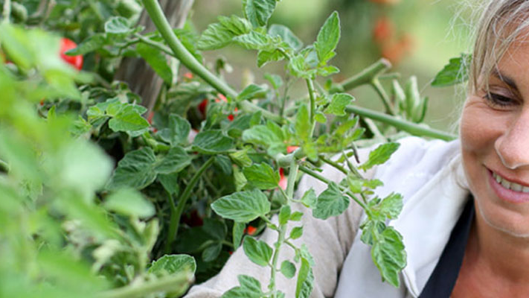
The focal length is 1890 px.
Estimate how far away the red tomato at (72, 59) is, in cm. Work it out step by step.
Endpoints: (61, 38), (78, 70)
Physical size ~ 3.0 cm
Apparent size = sqrt((78 - 61)**2 + (70 - 38)**2) = 36 px
Depth = focal length * physical size / apparent size = 1890 * 3.0 / 36 = 157.5 cm
